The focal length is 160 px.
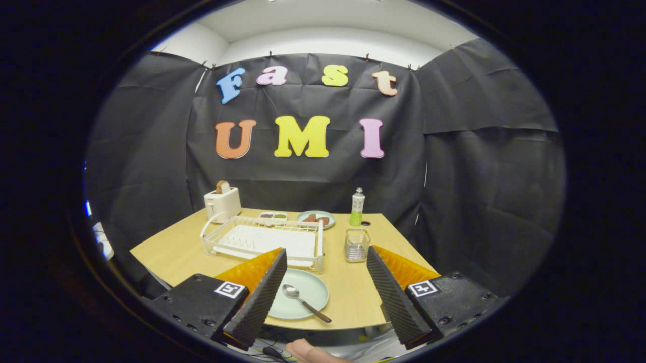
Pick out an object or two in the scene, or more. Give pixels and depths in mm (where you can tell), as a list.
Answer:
- small clear mesh basket [357, 245]
- white wire dish rack [265, 241]
- light wooden table [353, 297]: 299 mm
- pale green round plate [303, 290]: 323 mm

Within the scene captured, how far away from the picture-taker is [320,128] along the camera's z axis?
95.9cm

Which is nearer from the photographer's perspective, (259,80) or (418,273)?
(418,273)

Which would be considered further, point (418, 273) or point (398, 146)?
point (398, 146)

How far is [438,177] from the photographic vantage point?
0.883 meters

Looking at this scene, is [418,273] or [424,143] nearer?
[418,273]

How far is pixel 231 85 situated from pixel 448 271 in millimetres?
2060

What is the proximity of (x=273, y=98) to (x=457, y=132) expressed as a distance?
3.902 ft

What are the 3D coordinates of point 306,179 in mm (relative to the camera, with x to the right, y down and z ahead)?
(-133, -44, 1000)

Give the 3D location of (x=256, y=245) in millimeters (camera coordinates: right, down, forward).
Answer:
(-262, 250, 518)

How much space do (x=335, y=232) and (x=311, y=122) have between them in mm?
752

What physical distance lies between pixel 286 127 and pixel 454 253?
1.362 m

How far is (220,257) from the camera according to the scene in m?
0.397

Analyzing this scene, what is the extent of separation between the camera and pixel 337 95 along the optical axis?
92.4cm

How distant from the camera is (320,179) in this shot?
3.293 ft

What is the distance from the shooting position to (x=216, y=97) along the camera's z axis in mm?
817

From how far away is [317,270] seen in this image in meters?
0.408

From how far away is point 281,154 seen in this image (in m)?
0.965
